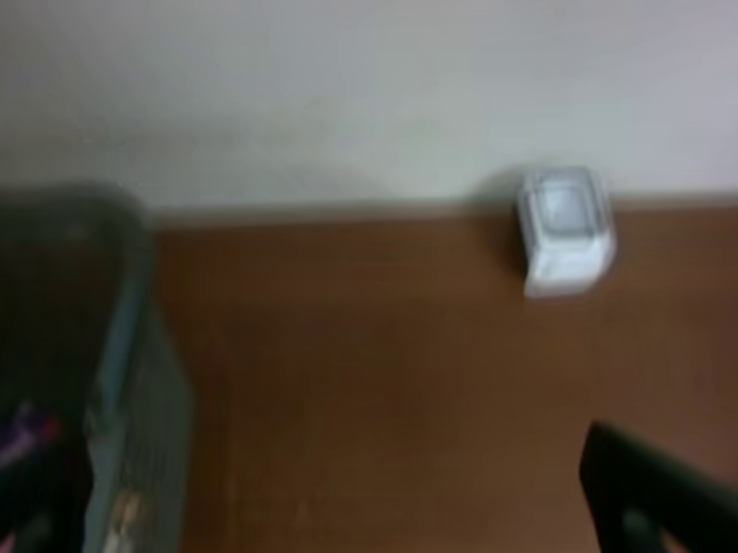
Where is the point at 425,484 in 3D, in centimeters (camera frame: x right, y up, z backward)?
(5.7, -21.4, -51.5)

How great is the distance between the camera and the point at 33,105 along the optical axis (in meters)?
0.53

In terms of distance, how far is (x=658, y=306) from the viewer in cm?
64.7

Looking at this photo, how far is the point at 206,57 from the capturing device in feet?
1.65

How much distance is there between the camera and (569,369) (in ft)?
1.95

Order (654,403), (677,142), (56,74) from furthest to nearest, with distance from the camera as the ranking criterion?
(677,142) > (654,403) > (56,74)

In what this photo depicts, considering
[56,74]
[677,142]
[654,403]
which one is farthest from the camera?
[677,142]

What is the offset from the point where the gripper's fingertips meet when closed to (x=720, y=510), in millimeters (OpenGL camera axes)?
(53, 3, 26)

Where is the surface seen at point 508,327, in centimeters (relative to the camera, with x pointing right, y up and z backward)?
(17.0, -6.3, -62.6)

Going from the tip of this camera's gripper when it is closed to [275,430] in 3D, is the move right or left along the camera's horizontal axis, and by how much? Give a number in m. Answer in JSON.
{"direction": "left", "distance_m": 0.097}

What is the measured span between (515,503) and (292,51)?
0.51 m

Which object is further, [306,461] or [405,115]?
[405,115]

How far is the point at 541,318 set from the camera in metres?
0.64

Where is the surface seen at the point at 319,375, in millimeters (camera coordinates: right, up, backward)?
(-60, -116, -585)

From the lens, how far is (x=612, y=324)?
631 millimetres

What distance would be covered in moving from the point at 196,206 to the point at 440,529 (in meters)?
0.49

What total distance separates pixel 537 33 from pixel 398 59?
138 mm

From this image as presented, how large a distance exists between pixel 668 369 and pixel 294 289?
458 millimetres

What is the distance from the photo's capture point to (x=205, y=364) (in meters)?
0.59

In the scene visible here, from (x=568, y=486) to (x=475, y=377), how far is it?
0.14 meters

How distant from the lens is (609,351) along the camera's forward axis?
0.61 meters

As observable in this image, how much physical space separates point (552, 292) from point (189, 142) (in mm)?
485

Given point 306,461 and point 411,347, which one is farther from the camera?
point 411,347

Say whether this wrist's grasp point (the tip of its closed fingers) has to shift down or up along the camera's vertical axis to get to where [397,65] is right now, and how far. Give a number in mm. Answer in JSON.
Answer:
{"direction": "up", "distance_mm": 255}

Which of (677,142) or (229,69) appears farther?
(677,142)

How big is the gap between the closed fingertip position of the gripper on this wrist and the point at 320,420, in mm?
478

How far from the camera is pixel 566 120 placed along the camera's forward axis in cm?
59.2
